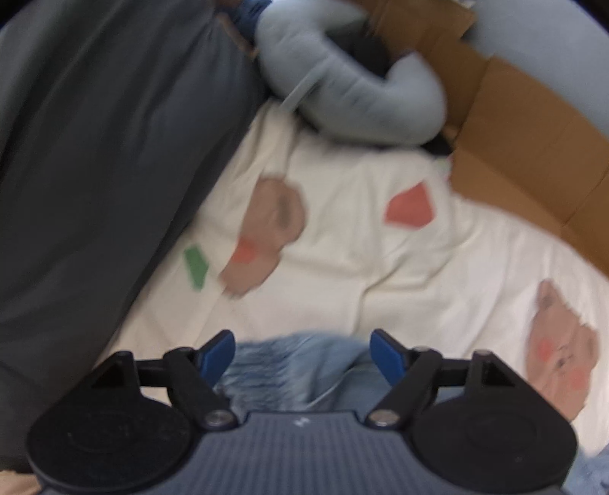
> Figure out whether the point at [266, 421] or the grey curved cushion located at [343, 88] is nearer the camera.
The point at [266, 421].
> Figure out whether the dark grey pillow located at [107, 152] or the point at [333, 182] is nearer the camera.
The dark grey pillow located at [107, 152].
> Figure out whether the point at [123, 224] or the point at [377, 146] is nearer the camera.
The point at [123, 224].
